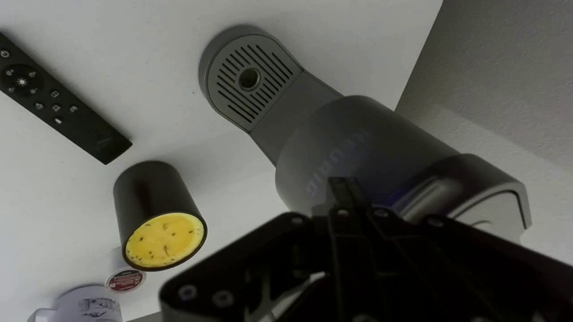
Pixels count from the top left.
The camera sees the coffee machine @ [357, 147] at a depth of 0.202 m.
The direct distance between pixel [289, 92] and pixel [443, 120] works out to 0.454 m.
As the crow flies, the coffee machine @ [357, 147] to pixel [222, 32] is 0.235 m.
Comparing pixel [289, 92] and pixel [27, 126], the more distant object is pixel [289, 92].
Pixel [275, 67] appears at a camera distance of 0.394 m.
